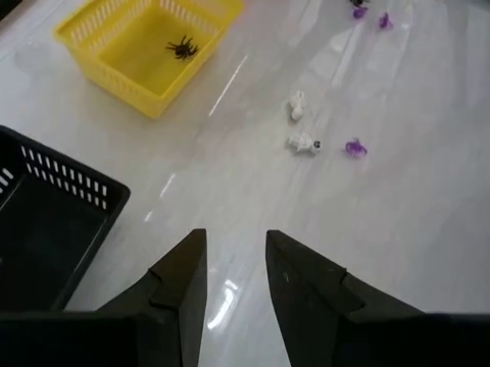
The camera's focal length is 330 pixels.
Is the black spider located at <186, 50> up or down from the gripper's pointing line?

up

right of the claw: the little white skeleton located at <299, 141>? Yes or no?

Yes

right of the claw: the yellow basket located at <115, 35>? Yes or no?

No

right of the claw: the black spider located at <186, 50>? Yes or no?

No

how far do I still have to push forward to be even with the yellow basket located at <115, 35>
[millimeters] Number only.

280

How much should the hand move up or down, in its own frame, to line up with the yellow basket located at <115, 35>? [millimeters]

87 up

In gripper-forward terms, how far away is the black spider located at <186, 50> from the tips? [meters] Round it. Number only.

0.29

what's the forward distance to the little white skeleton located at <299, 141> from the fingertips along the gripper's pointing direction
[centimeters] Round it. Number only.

24

